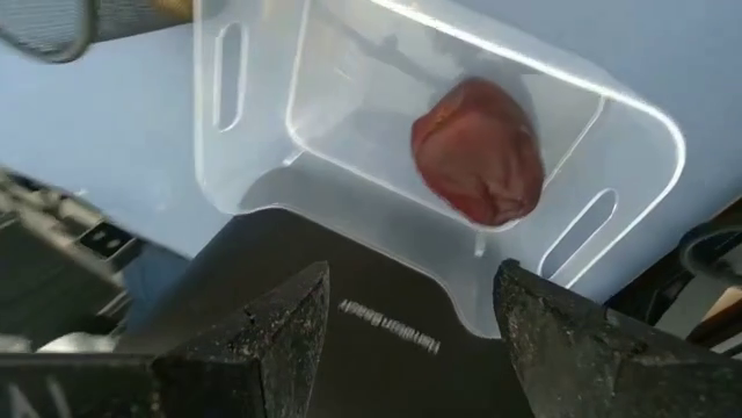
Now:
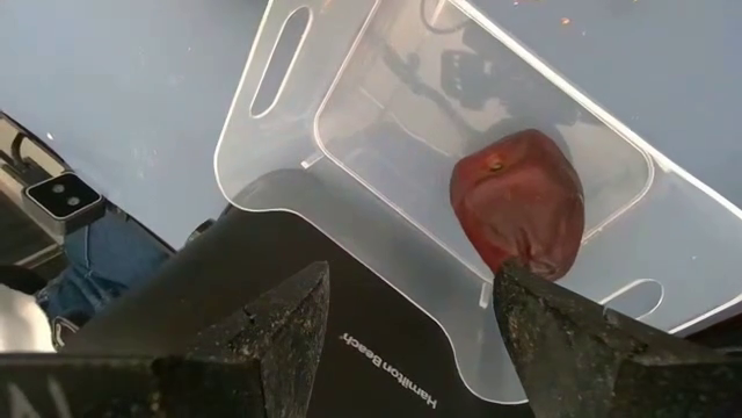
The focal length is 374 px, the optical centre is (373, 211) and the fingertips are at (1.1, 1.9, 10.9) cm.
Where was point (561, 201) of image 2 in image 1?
[505, 137]
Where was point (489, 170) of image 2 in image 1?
[435, 124]
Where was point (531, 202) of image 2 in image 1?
[476, 145]
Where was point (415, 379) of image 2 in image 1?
[416, 325]
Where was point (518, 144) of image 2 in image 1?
[458, 94]
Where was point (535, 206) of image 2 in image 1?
[480, 147]
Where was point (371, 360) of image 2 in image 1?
[370, 321]
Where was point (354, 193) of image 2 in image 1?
[338, 177]
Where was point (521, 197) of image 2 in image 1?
[465, 143]
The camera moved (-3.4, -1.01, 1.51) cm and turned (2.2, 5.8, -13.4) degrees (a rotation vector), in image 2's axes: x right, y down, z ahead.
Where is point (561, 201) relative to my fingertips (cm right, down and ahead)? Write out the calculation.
In image 1: (505, 137)
Lens distortion: small
Without the rotation = (505, 137) rotated by (-2.2, -5.8, 13.4) degrees = (475, 181)
Parallax in x = 475 - 561 = -86 px
Pixels from centre = 475 - 373 = 102 px
Depth = (focal length * move right - pixels from centre * move ahead) / parallax = (374 * (-3.4) - 102 * 1.51) / (-86) = (-1271.6 - 154.02) / (-86) = -1425.62 / (-86) = 16.6 cm
Right of the camera = (x - centre x) * depth / focal length = (561 - 373) * 16.6 / 374 = 8.3 cm
Down from the camera = (y - centre y) * depth / focal length = (201 - 211) * 16.6 / 374 = -0.4 cm
From the fingertips = (right, down, depth) - fingertips = (8.3, -0.4, 16.6) - (1.1, 1.9, 10.9) = (7.2, -2.3, 5.7) cm
Would the fingertips close on that exact spot? no
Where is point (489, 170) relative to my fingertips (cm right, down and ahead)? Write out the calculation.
In image 1: (435, 124)
Lens distortion: small
Without the rotation = (435, 124) rotated by (-2.2, -5.8, 13.4) degrees = (413, 152)
Parallax in x = 413 - 489 = -76 px
Pixels from centre = 413 - 373 = 40 px
Depth = (focal length * move right - pixels from centre * move ahead) / parallax = (374 * (-3.4) - 40 * 1.51) / (-76) = (-1271.6 - 60.4) / (-76) = -1332 / (-76) = 17.5 cm
Right of the camera = (x - centre x) * depth / focal length = (489 - 373) * 17.5 / 374 = 5.4 cm
Down from the camera = (y - centre y) * depth / focal length = (170 - 211) * 17.5 / 374 = -1.9 cm
From the fingertips = (right, down, depth) - fingertips = (5.4, -1.9, 17.5) - (1.1, 1.9, 10.9) = (4.3, -3.8, 6.6) cm
Would the fingertips close on that exact spot? no
